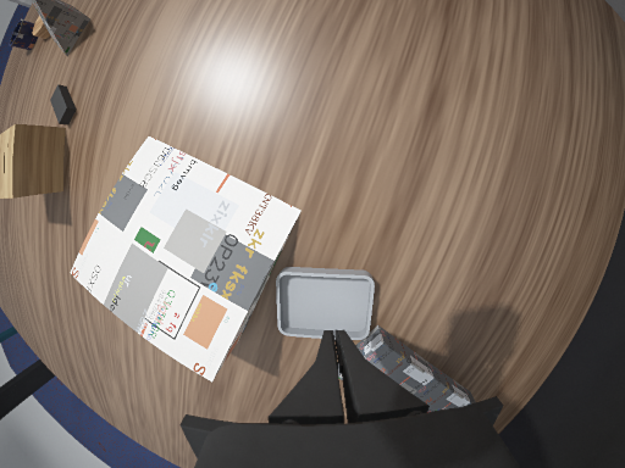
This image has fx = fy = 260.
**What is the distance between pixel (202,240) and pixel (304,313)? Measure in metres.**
around 0.100 metres

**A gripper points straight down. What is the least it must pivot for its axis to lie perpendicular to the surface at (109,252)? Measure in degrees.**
around 28 deg

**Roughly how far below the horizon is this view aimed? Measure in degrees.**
around 77 deg

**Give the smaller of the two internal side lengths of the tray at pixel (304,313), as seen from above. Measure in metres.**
around 0.052 metres

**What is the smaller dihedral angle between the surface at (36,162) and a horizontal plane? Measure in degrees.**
around 90 deg

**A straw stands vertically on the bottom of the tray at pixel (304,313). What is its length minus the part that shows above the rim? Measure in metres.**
around 0.010 metres

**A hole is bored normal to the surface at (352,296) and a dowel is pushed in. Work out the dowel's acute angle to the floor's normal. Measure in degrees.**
around 0 deg

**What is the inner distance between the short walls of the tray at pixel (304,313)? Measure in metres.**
around 0.069 metres

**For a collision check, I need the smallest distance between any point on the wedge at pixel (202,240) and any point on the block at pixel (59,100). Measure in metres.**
around 0.144 metres

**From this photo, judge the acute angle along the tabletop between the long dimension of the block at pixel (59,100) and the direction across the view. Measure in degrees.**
around 49 deg

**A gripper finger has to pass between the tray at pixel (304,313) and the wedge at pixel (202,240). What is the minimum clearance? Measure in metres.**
around 0.007 metres

